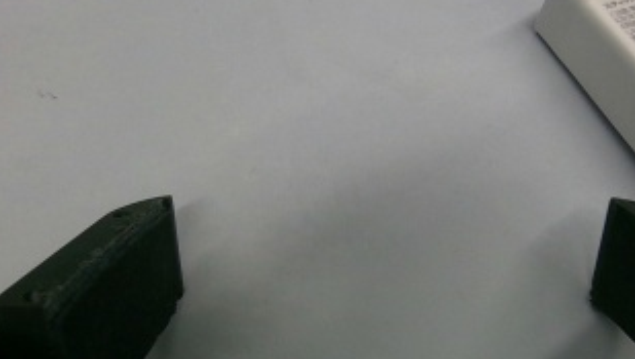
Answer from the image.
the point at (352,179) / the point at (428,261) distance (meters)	0.027
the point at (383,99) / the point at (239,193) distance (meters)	0.046
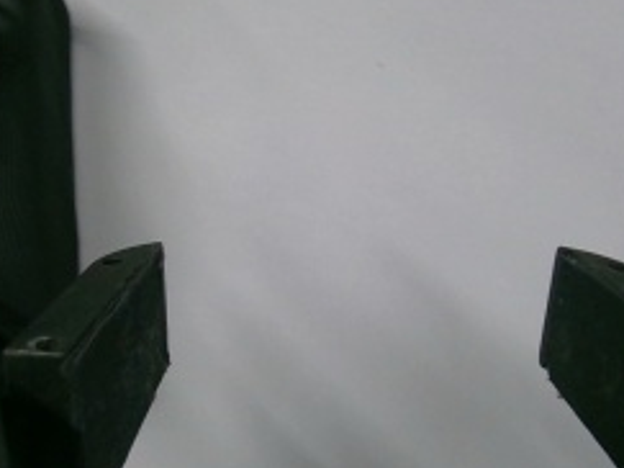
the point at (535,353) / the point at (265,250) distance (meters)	0.096
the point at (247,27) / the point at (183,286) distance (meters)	0.141
